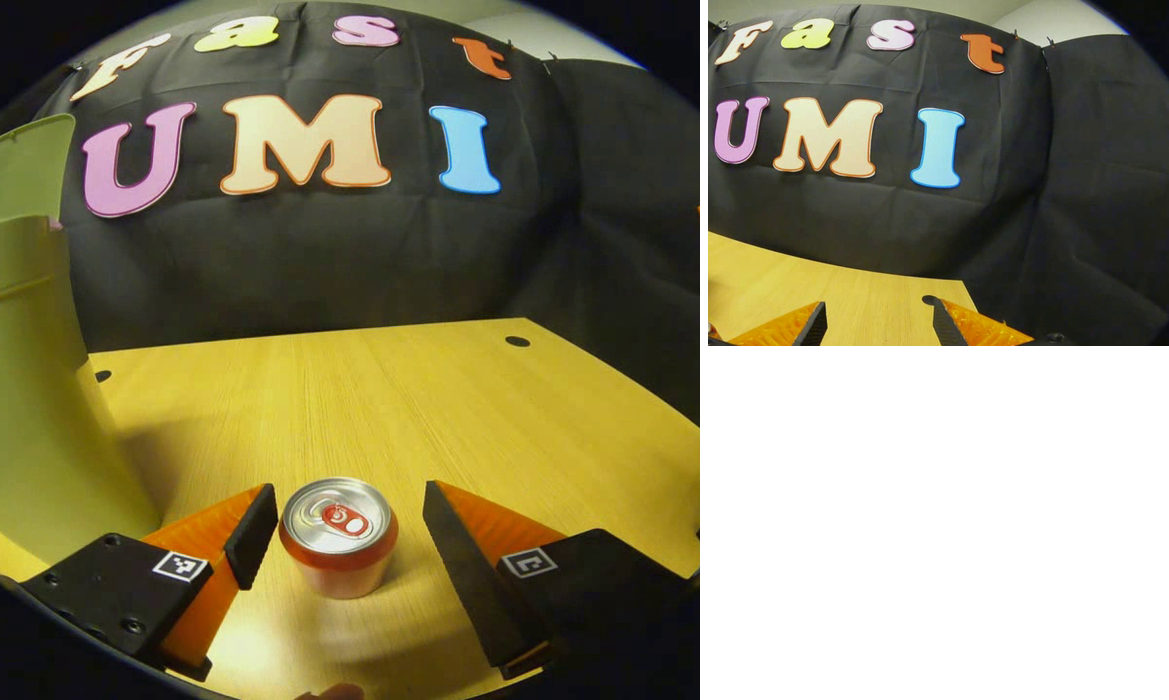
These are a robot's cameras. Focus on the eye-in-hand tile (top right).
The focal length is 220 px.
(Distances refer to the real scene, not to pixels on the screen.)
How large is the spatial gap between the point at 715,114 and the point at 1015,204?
121.0 centimetres

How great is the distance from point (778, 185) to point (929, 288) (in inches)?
24.21

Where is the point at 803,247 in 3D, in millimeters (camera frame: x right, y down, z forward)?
(-442, 266, 606)

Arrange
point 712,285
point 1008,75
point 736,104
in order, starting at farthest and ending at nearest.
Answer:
point 1008,75 > point 736,104 > point 712,285

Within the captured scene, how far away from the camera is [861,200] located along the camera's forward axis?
654mm

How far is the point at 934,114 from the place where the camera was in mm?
724

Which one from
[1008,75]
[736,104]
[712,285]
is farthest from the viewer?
[1008,75]

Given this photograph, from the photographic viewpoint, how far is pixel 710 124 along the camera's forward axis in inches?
20.70

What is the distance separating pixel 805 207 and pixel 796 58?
67.2 cm

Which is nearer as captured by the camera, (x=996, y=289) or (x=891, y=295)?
(x=891, y=295)

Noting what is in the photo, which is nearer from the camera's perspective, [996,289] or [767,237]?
[767,237]

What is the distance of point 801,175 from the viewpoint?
0.622 m

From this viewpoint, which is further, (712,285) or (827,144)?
(827,144)

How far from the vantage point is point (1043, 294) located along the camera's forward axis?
2.135 ft

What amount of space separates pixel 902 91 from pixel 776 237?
716mm

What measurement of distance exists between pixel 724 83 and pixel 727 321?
3.214 feet

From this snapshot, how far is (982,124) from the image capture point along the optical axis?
0.763 metres

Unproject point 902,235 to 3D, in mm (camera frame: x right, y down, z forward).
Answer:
(-108, 220, 673)

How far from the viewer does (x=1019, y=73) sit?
87.3 centimetres

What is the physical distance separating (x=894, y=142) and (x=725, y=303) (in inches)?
26.78

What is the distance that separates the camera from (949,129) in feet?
2.385

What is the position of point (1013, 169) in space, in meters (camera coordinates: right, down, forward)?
(0.262, -0.026, 0.765)

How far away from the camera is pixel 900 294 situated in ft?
1.660
